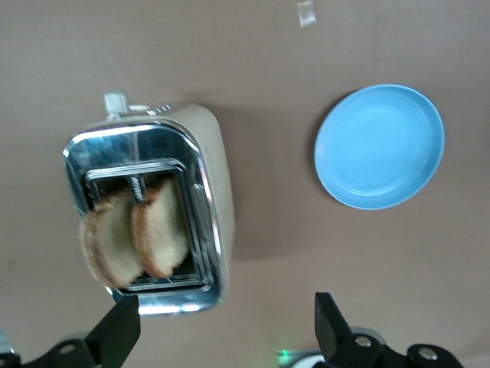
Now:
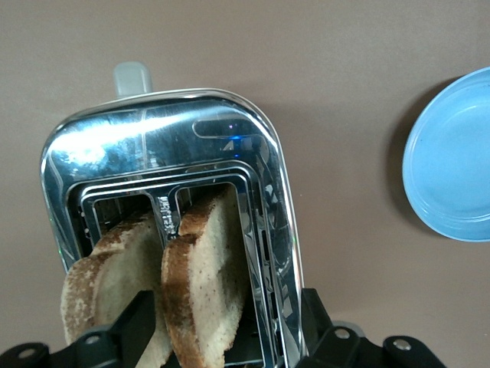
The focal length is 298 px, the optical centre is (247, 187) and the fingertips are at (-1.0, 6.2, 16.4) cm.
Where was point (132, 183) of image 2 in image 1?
[116, 170]
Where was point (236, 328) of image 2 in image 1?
[181, 255]
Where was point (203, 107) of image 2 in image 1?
[154, 129]
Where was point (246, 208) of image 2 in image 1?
[183, 186]
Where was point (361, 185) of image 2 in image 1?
[289, 166]
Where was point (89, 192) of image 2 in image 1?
[92, 174]
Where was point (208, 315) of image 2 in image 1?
[161, 244]
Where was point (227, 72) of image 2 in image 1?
[187, 82]
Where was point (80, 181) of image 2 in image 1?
[86, 168]
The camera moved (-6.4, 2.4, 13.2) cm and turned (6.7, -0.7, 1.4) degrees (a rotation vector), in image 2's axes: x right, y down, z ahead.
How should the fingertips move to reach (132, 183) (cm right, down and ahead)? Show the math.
Match in image 1: (116, 170)
Lens distortion: small
Corrected for the turn = (116, 170) rotated by (-6.7, 0.7, -1.4) degrees = (120, 208)
Disparity in y = 208 - 183 = 25 px
Pixels from centre = 208 - 187 = 21 px
Depth = (focal length * move down - pixels from centre * move ahead) / disparity = (298 * 2.4 - 21 * 13.2) / 25 = (715.2 - 277.2) / 25 = 438 / 25 = 17.5 cm
Right of the camera = (x - centre x) * depth / focal length = (132 - 247) * 17.5 / 298 = -6.8 cm
Down from the camera = (y - centre y) * depth / focal length = (183 - 187) * 17.5 / 298 = -0.2 cm
From the fingertips = (right, down, depth) - fingertips = (-6.8, -0.2, 17.5) - (-1.0, 6.2, 16.4) = (-5.8, -6.4, 1.1) cm
If I closed now, would that point be between the fingertips? no
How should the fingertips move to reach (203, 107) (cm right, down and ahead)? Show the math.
Match in image 1: (154, 129)
Lens distortion: small
Corrected for the turn = (154, 129) rotated by (-6.7, 0.7, -1.4) degrees = (158, 167)
Disparity in y = 167 - 107 = 60 px
Pixels from centre = 167 - 187 = -20 px
Depth = (focal length * move down - pixels from centre * move ahead) / disparity = (298 * 2.4 - (-20) * 13.2) / 60 = (715.2 - (-264)) / 60 = 979.2 / 60 = 16.3 cm
Right of the camera = (x - centre x) * depth / focal length = (203 - 247) * 16.3 / 298 = -2.4 cm
Down from the camera = (y - centre y) * depth / focal length = (107 - 187) * 16.3 / 298 = -4.4 cm
From the fingertips = (right, down, depth) - fingertips = (-2.4, -4.4, 16.3) - (-1.0, 6.2, 16.4) = (-1.4, -10.6, -0.1) cm
If I closed now, would that point be between the fingertips? no
